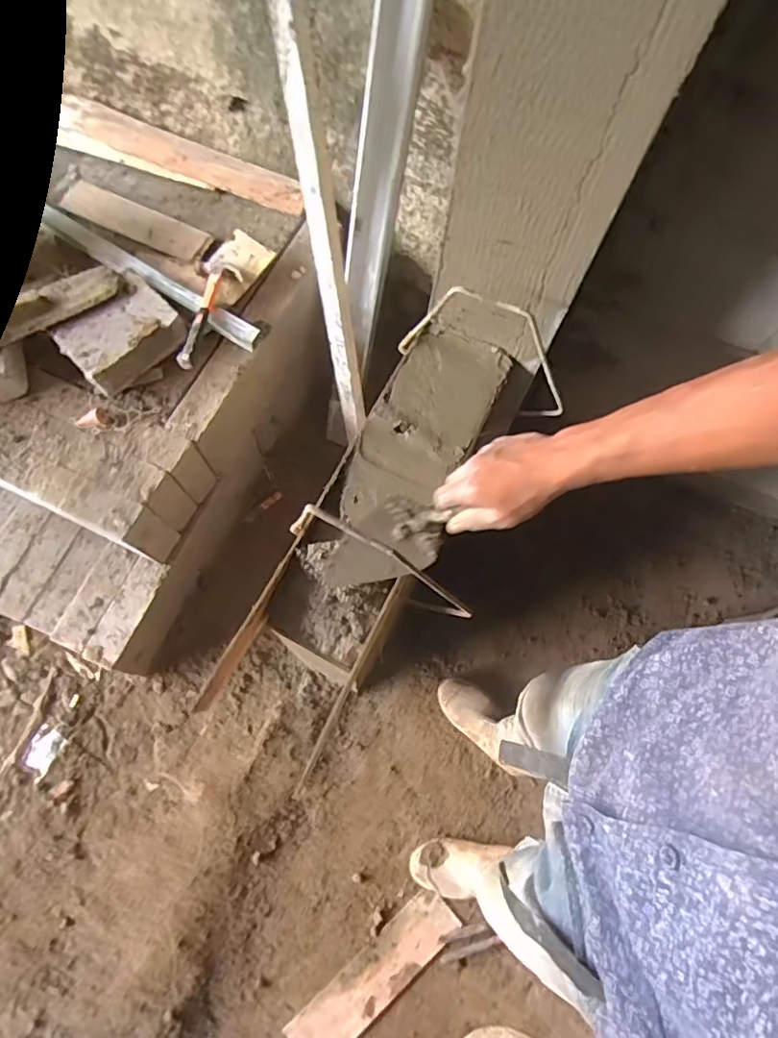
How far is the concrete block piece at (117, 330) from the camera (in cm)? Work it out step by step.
Edges: (76, 367), (171, 306)
True size ~ 22.1 cm
Apparent size = sqrt((171 - 76)**2 + (367 - 306)**2) = 113 px
Focal length ~ 550 px
Depth = focal length * true size / apparent size = 550 * 22.1 / 113 = 107.6 cm
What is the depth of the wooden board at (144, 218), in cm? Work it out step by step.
Edges: (65, 192), (205, 253)
True size ~ 33.0 cm
Apparent size = sqrt((205 - 65)**2 + (253 - 192)**2) = 153 px
Depth = focal length * true size / apparent size = 550 * 33.0 / 153 = 118.6 cm
